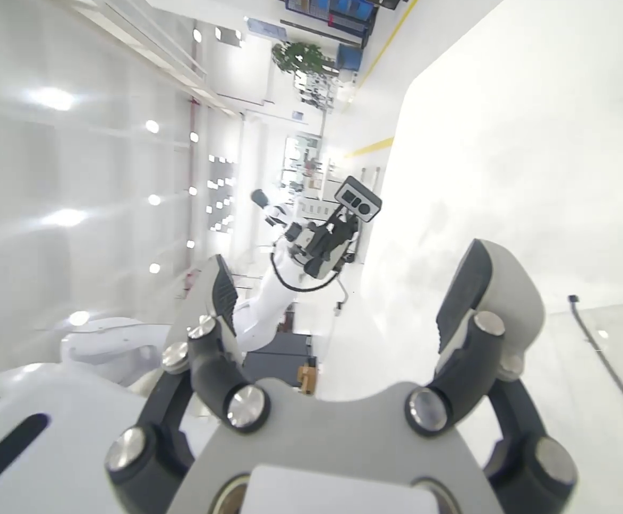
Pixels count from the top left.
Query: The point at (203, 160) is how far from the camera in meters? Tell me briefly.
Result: 6.78 metres or so.
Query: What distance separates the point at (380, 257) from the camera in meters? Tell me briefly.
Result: Roughly 0.60 metres from the viewpoint.
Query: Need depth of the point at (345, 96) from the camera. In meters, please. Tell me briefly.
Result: 4.95 metres from the camera.
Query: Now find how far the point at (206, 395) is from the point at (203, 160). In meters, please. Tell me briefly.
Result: roughly 7.81 metres
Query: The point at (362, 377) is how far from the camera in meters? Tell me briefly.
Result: 2.45 metres from the camera.
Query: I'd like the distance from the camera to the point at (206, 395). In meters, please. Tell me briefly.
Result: 0.07 metres or so.
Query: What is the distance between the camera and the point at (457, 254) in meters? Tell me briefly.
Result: Roughly 0.31 metres from the viewpoint.
